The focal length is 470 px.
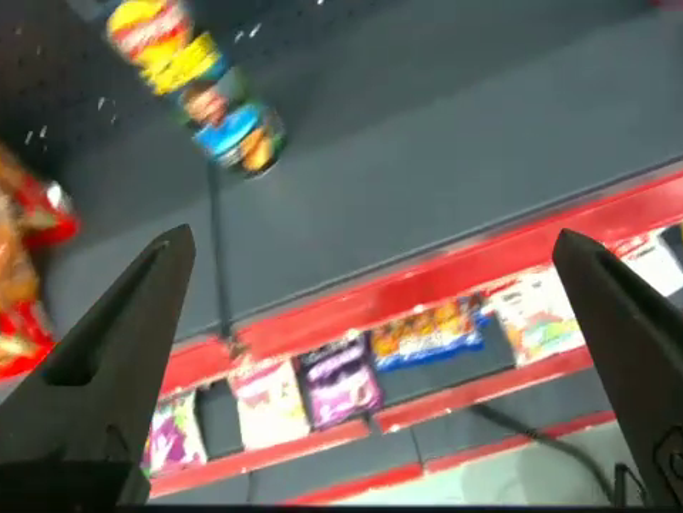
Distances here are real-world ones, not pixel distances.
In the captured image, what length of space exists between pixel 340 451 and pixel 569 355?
0.617 meters

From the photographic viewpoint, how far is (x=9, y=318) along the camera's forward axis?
416 mm

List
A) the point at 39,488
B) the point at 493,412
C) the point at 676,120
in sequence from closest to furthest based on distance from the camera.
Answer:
the point at 39,488, the point at 676,120, the point at 493,412

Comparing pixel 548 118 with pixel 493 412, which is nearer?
pixel 548 118

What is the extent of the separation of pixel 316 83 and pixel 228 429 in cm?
58.5

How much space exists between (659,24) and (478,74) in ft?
0.458

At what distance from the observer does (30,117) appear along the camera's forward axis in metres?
0.531

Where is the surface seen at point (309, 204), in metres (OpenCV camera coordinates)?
(-0.027, -0.044, 0.406)

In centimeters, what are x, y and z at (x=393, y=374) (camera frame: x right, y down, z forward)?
(8.2, 18.4, 72.6)

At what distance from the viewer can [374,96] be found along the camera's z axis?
0.441 m

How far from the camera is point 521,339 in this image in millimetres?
681

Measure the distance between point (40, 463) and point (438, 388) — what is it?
2.249 feet

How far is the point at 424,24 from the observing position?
1.513 ft

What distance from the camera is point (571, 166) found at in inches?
13.31

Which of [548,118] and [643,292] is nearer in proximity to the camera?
[643,292]

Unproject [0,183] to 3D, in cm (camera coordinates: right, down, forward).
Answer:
(-34.0, -7.3, 46.5)

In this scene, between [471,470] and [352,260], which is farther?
[471,470]

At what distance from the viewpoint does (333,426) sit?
0.729 metres

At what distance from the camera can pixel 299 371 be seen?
776 mm

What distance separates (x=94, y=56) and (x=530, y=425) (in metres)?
1.015

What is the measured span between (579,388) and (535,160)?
0.829 m

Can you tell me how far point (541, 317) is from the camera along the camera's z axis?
0.678m

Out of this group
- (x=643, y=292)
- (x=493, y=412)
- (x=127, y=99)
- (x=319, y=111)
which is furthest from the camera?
(x=493, y=412)
